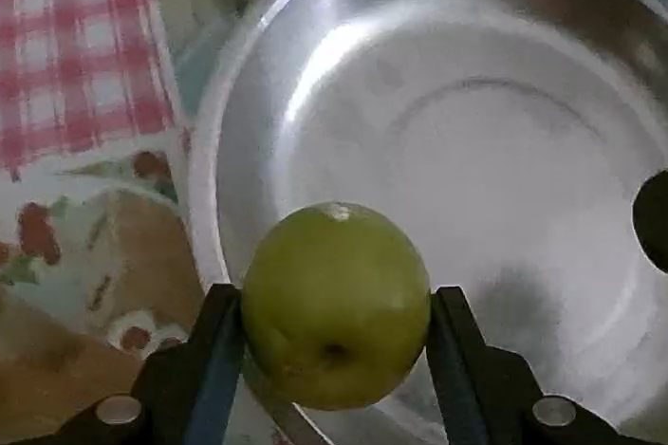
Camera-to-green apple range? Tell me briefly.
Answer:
10.0 cm or so.
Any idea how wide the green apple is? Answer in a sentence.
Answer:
It measures about 3.6 cm.
